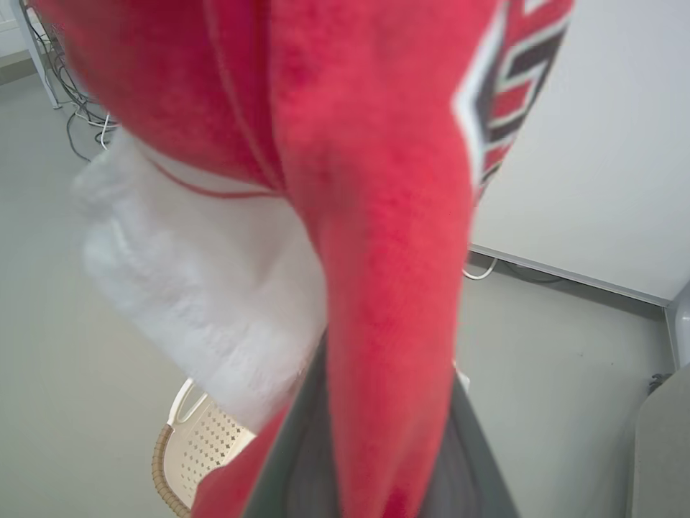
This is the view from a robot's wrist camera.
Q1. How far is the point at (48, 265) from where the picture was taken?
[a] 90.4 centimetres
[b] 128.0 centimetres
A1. [a] 90.4 centimetres

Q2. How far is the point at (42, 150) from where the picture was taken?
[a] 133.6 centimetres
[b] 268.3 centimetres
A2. [a] 133.6 centimetres

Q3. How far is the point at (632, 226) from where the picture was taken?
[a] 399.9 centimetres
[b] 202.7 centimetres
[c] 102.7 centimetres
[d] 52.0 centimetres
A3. [d] 52.0 centimetres

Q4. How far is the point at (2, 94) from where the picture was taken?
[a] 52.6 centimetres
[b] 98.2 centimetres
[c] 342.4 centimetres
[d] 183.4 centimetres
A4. [d] 183.4 centimetres

